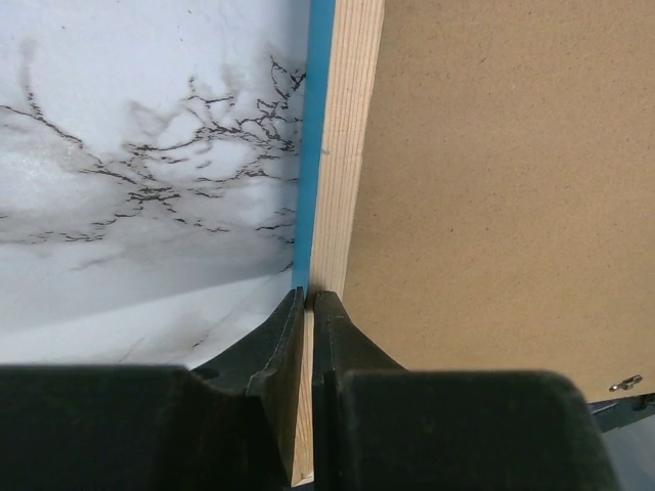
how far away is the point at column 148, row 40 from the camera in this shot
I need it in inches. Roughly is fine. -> 4 in
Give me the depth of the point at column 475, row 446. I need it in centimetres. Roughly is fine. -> 3 cm
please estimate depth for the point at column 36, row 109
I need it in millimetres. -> 107 mm
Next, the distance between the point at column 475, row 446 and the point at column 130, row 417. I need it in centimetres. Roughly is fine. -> 3 cm
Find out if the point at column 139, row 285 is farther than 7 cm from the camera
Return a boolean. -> true
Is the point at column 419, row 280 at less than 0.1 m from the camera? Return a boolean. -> false
